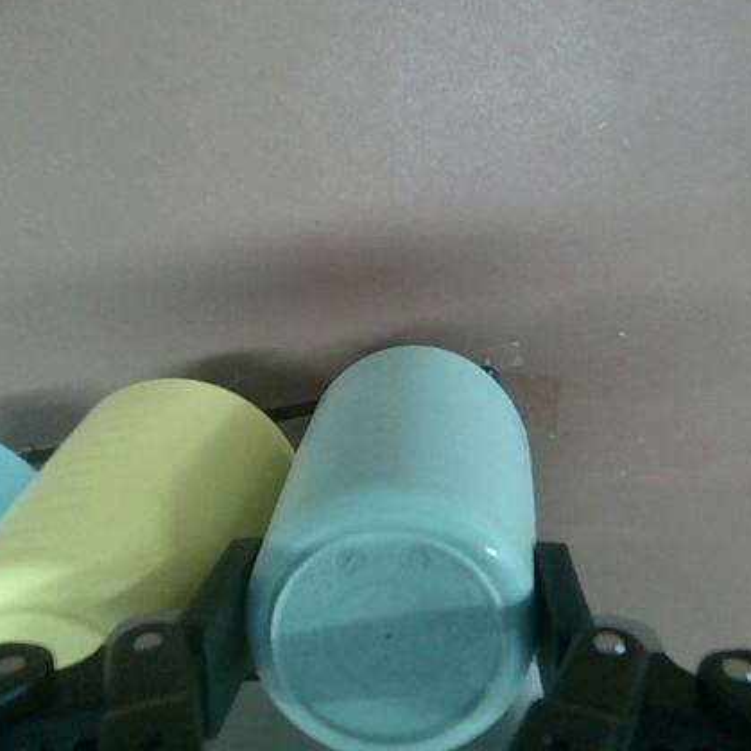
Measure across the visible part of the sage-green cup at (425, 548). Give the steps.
Physical size ≈ 5.5 cm
Endpoints: (262, 548), (533, 548)
Size in pixels = 533 - 262 = 271 px
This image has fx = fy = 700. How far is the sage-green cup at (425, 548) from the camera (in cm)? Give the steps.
Depth = focal length × physical size / size in pixels = 700 × 5.5 / 271 = 14.2 cm
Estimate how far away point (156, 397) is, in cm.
19.8
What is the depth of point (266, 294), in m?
0.277
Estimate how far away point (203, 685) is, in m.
0.117
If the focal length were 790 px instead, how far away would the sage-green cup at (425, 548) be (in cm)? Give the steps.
Depth = focal length × physical size / size in pixels = 790 × 5.5 / 271 = 16.0 cm
